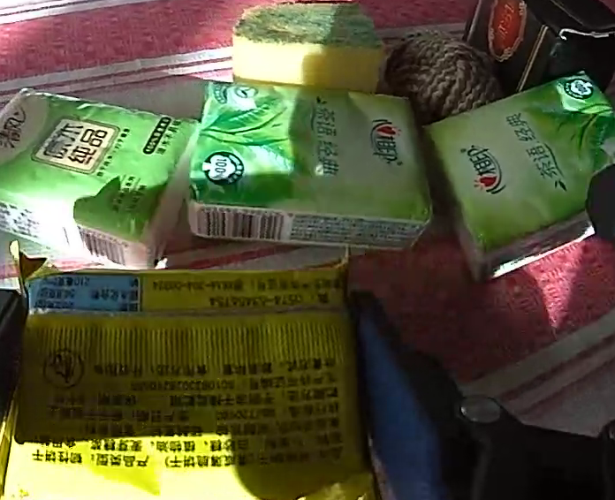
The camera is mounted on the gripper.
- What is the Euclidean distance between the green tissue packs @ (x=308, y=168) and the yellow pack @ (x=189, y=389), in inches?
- Roughly 3.2 inches.
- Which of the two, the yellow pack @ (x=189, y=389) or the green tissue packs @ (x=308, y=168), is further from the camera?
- The green tissue packs, I'd say.
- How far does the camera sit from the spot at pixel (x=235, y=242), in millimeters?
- Roughly 172 millimeters.
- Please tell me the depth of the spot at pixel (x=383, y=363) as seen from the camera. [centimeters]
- 10.1 centimeters or so.
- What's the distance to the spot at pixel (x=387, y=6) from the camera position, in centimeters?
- Depth: 27.5 centimeters.
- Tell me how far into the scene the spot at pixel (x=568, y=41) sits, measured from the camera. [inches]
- It's about 6.9 inches away.
